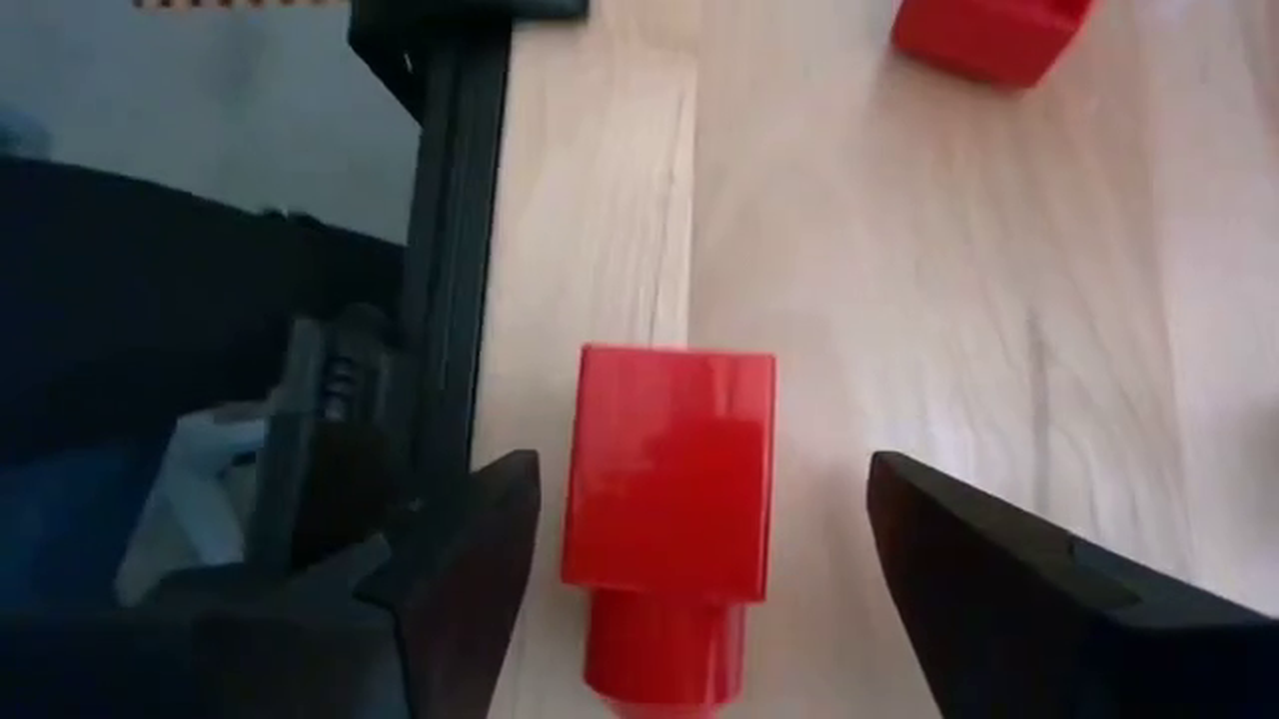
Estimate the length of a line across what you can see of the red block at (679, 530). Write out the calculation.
Actual size: about 3.0 cm
Opposite edges: (564, 524), (768, 536)
Apparent size = sqrt((768 - 564)^2 + (536 - 524)^2) = 204 px
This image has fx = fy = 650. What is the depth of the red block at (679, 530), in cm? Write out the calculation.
Distance from the camera = focal length * actual size / apparent size = 650 * 3.0 / 204 = 9.6 cm
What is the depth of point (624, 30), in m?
0.152
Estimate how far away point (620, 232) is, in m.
0.141
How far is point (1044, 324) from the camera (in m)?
0.126
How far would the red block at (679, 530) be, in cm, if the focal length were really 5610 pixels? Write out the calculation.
Distance from the camera = focal length * actual size / apparent size = 5610 * 3.0 / 204 = 82.5 cm
